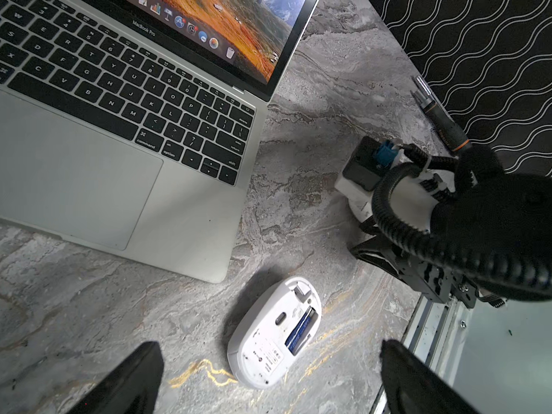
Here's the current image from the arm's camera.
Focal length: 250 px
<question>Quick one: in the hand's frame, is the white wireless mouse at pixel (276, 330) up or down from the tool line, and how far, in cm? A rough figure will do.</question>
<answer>Go 9cm down.</answer>
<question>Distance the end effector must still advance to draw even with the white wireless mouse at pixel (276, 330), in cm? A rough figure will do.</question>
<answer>Around 9cm to go.</answer>
